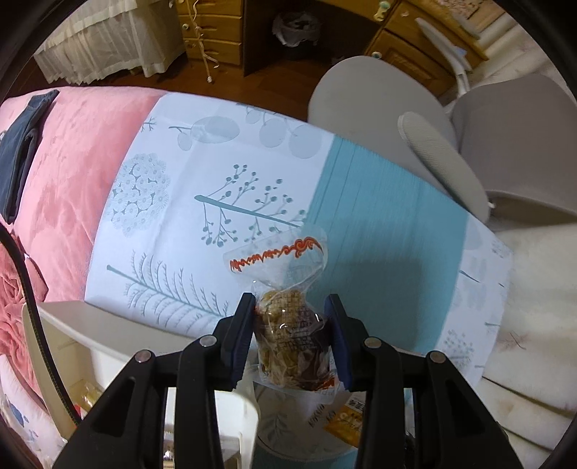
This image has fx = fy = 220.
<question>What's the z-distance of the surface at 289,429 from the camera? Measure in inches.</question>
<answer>It's roughly 7.7 in from the lens.</answer>
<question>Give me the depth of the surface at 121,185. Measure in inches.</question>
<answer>Somewhere near 7.3 in.</answer>
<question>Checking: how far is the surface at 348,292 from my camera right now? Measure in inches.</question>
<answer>About 8.4 in from the camera.</answer>
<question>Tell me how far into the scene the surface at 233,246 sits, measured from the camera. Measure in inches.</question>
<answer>Somewhere near 7.9 in.</answer>
